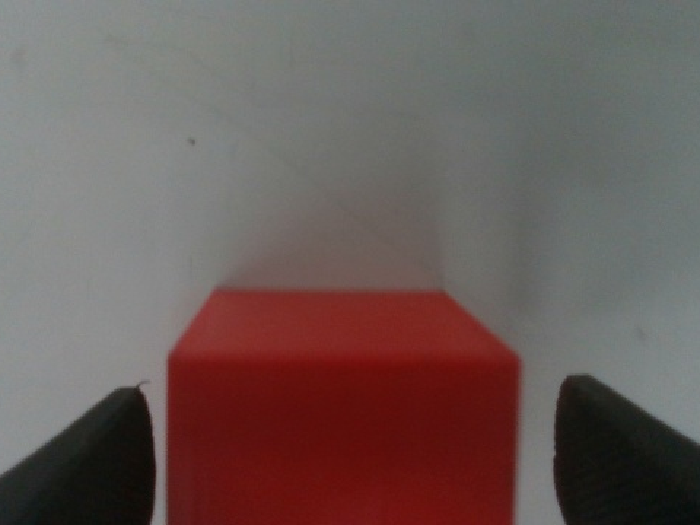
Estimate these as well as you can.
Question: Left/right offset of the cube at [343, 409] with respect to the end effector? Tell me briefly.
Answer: Roughly 0.2 cm left for the cube at [343, 409].

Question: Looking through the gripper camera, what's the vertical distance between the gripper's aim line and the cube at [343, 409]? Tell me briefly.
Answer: Looks like 1.3 cm up.

